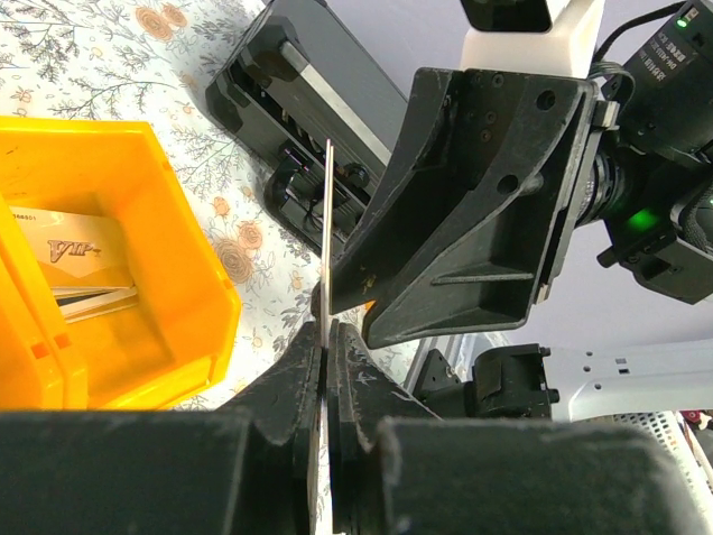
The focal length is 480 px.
Q: The surface at (457, 116) is how far from the camera? Roughly is fine. Write numbers in words.
A: twenty-two centimetres
Q: Is the surface at (554, 203) or the surface at (148, 243) the nearer one?
A: the surface at (554, 203)
Q: does the camera sit more than 28 centimetres from the surface at (537, 231)
Write 1 for yes and 0 for no.
A: 0
Q: What depth does the camera see the surface at (284, 81) at? Roughly is fine. Write numbers in words.
A: forty-five centimetres
Q: How far away from the viewer does the surface at (704, 363) sit? Roughly is fine. Write numbers in words.
A: forty-two centimetres
Q: depth of the surface at (222, 94)
Roughly is fine. Write numbers in words.
A: forty-seven centimetres
Q: dist the surface at (148, 243) to the surface at (704, 363)? Roughly is fine. Write numbers in words.
A: forty-six centimetres
